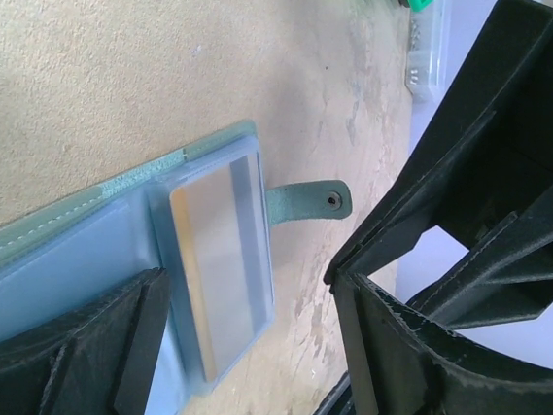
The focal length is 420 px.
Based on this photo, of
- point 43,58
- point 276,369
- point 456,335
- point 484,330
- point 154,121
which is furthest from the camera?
point 484,330

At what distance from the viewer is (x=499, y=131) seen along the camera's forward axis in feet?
0.554

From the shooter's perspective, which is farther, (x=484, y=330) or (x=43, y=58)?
(x=484, y=330)

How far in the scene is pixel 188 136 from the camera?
0.168 m

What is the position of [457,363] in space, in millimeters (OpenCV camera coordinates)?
(31, 27, 72)

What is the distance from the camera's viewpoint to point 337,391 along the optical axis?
16.52 inches

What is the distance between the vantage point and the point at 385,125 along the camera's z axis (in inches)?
20.34

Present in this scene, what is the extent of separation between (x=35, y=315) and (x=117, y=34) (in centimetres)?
8.7

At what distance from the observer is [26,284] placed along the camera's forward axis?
4.17 inches

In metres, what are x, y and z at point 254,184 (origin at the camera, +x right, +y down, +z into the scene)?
(-0.010, -0.011, 0.191)

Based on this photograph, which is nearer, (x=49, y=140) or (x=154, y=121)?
(x=49, y=140)

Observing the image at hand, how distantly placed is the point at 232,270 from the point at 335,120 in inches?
7.82

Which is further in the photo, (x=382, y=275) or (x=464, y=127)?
(x=382, y=275)

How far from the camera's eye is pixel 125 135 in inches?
5.45

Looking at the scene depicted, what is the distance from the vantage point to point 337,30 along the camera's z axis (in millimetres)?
322

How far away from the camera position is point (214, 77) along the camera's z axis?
18.1 centimetres

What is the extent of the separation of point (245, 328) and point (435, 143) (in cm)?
11.3

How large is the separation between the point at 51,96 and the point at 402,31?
55.0 cm

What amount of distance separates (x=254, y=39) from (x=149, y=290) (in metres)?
0.139

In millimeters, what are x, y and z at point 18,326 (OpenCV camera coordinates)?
(-66, 30, 105)

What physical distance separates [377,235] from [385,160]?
15.92 inches

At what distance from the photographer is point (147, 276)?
5.23 inches

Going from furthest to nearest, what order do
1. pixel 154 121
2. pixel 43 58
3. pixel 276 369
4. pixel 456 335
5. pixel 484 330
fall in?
pixel 484 330 → pixel 276 369 → pixel 154 121 → pixel 43 58 → pixel 456 335
